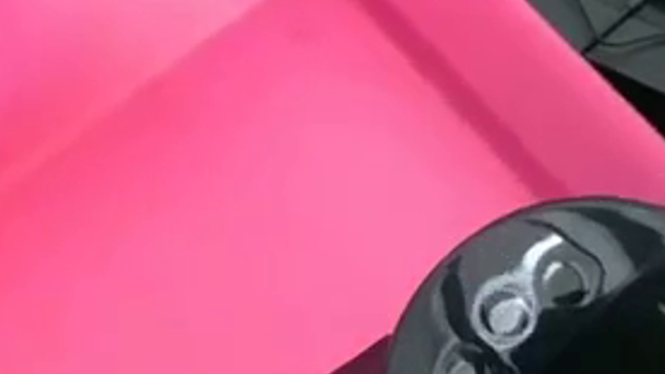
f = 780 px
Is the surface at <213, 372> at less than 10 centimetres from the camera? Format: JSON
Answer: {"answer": false}
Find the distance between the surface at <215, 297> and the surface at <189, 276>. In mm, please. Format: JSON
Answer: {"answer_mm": 9}
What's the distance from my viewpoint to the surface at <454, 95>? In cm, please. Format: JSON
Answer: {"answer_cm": 20.2}
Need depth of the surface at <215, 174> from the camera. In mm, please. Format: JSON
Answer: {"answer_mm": 219}
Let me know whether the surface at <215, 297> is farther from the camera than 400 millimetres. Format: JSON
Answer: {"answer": false}
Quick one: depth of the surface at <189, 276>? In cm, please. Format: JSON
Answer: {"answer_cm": 21.1}
